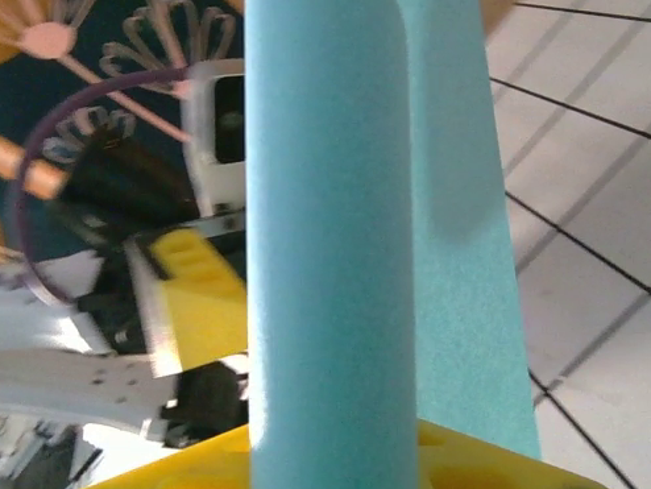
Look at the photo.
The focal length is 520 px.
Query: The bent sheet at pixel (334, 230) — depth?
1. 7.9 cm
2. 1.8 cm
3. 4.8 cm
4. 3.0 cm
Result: 3
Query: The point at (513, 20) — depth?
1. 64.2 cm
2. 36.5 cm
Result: 1
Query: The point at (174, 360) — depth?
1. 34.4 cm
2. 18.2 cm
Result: 2
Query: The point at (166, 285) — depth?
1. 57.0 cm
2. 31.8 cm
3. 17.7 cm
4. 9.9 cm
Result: 3
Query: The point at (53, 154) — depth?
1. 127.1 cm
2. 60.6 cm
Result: 2
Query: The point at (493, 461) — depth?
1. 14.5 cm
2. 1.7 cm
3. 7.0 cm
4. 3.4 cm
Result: 3
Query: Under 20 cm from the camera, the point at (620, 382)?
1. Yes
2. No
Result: 2
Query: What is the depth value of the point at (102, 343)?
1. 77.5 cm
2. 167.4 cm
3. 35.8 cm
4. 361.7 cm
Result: 3
